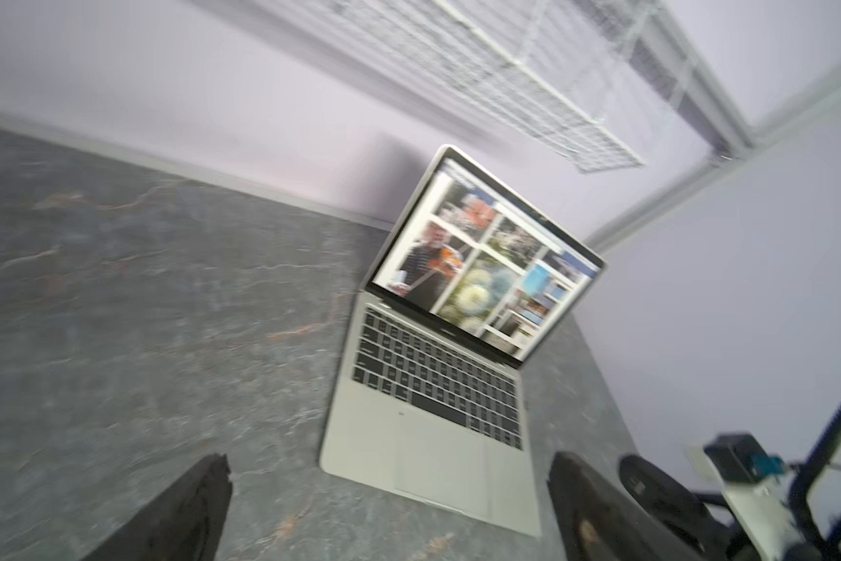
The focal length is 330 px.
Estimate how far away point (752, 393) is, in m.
0.559
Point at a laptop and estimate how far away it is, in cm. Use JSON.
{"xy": [477, 276], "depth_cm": 46.6}
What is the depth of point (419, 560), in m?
0.332
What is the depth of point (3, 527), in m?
0.211
